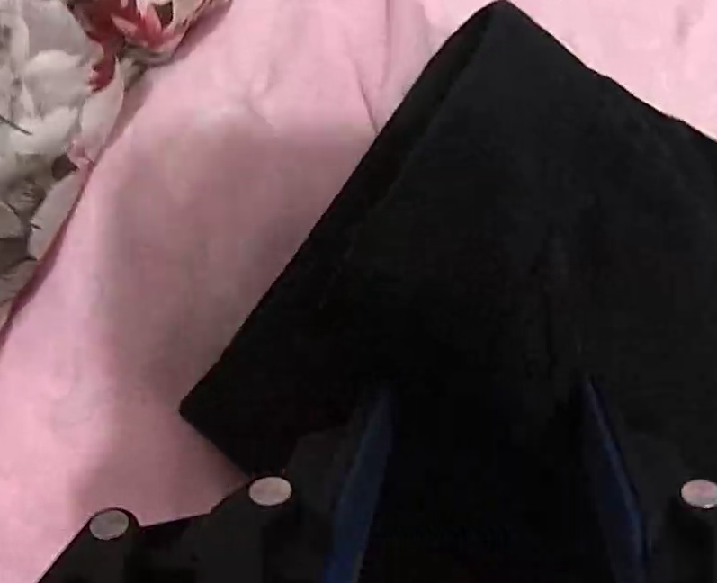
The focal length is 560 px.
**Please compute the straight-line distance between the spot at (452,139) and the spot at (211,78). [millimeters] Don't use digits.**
seventy-six millimetres

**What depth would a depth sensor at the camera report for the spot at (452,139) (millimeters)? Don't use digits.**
one hundred nineteen millimetres

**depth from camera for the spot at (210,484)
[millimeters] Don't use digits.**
one hundred twenty-three millimetres

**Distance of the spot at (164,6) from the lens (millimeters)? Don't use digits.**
one hundred sixteen millimetres

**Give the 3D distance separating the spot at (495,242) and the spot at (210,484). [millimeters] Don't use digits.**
eighty-seven millimetres

